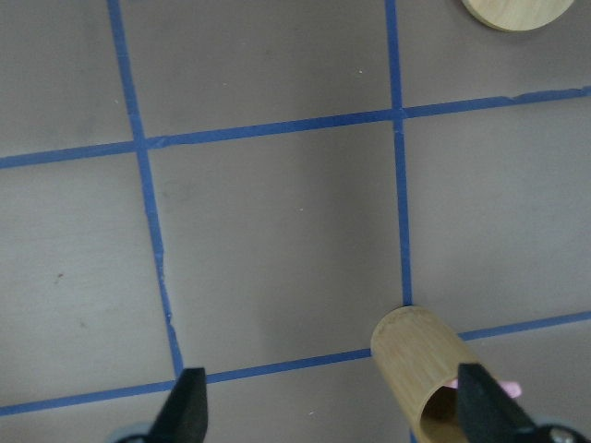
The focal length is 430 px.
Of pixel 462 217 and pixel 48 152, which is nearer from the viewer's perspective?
pixel 48 152

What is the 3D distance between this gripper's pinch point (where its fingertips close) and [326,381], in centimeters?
30.7

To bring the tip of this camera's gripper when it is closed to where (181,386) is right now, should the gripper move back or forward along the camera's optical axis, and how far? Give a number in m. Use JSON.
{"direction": "back", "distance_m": 0.029}

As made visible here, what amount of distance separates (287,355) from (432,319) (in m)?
0.148

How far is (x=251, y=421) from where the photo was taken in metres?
0.447

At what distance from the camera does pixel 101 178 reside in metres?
0.383

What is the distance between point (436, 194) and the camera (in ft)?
1.371

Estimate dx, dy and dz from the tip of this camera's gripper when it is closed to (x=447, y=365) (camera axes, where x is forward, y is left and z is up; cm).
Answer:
(17.5, -10.5, -5.4)

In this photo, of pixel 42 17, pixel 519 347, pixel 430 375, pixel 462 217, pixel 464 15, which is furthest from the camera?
pixel 519 347

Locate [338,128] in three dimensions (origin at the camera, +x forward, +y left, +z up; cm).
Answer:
(39.5, -3.8, 8.6)

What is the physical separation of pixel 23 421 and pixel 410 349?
383 mm

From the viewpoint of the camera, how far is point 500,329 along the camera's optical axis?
455mm

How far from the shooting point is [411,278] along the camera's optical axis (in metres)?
0.433

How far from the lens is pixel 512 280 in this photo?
1.460ft

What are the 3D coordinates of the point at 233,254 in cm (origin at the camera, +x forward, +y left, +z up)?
(40.9, 6.1, -3.1)

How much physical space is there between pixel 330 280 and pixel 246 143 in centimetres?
15.5

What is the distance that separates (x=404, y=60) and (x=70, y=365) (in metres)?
0.427

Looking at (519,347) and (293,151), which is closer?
(293,151)

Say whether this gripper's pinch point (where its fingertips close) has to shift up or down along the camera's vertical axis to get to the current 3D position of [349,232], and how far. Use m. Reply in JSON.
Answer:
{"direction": "up", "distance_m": 0.047}

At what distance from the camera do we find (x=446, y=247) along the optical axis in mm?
430

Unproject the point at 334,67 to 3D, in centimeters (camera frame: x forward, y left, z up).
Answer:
(38.4, -3.3, 13.8)

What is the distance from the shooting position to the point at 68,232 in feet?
1.279

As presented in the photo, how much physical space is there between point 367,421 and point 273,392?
0.109m

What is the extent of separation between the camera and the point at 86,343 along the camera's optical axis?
0.413 metres

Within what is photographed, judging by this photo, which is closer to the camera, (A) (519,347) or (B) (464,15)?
(B) (464,15)

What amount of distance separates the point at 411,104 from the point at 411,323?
20.5 cm

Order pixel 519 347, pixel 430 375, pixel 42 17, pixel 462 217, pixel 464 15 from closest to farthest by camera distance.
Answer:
pixel 430 375, pixel 42 17, pixel 464 15, pixel 462 217, pixel 519 347
